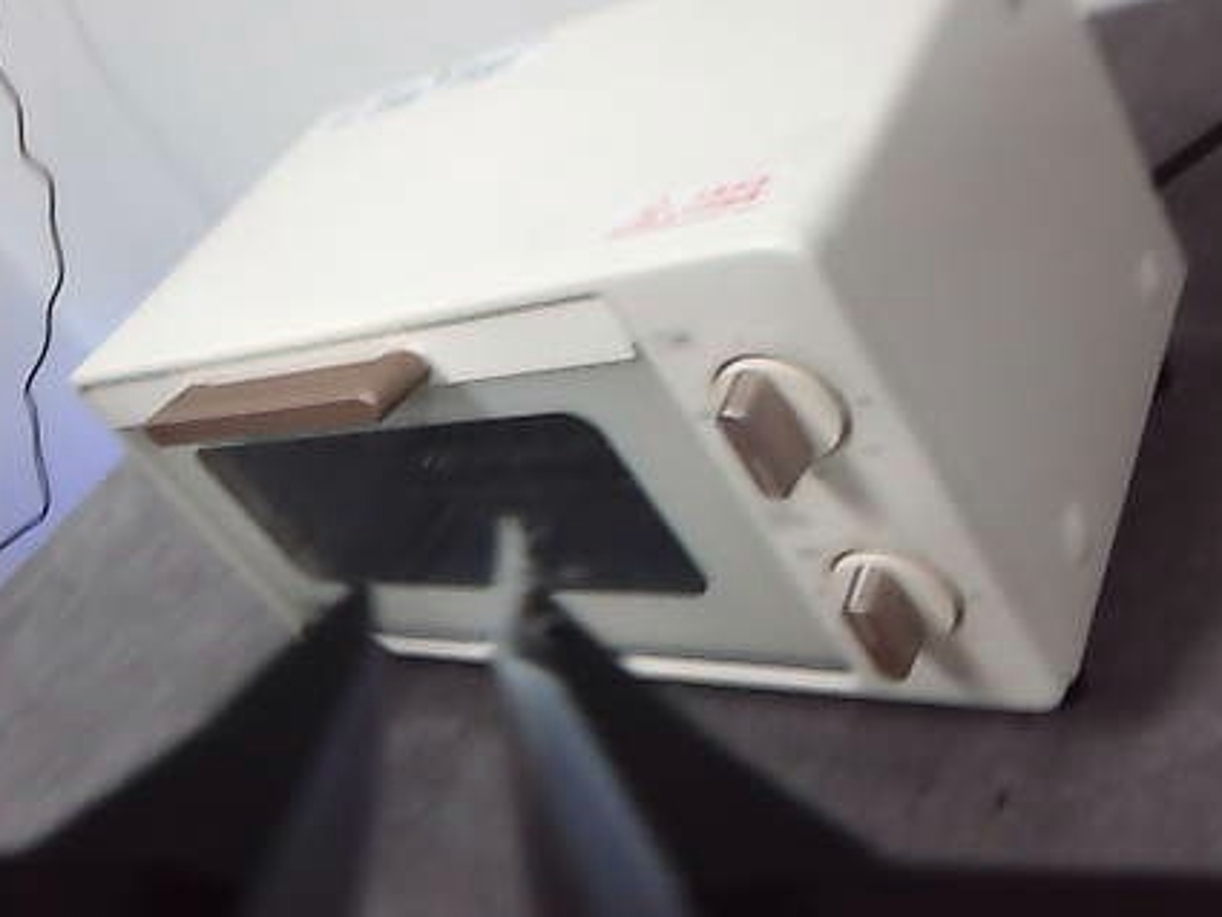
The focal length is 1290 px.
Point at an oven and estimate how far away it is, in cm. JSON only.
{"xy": [746, 165], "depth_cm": 34.1}
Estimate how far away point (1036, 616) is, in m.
0.362
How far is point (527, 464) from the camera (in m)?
0.419
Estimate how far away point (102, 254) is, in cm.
128.5
